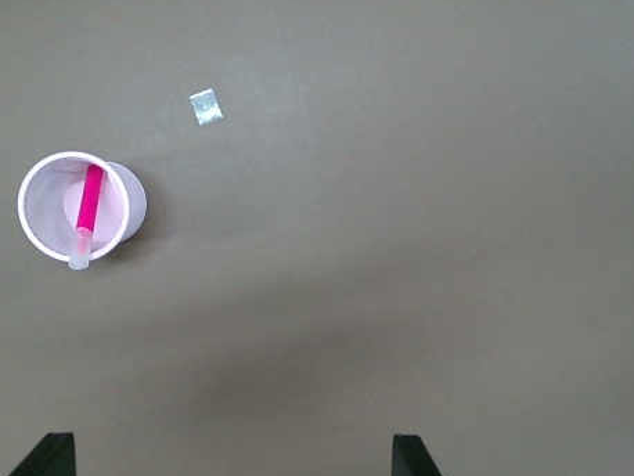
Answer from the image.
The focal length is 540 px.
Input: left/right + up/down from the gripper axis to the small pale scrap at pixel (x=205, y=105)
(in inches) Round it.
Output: The sideways and vertical offset from the gripper's axis to the small pale scrap at pixel (x=205, y=105) is 2 inches to the left and 6 inches up.
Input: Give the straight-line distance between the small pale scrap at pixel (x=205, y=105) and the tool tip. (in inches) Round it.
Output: Approximately 16 inches.
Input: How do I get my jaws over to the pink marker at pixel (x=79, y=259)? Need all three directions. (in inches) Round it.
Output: 6 inches to the left, 1 inch up and 11 inches forward.
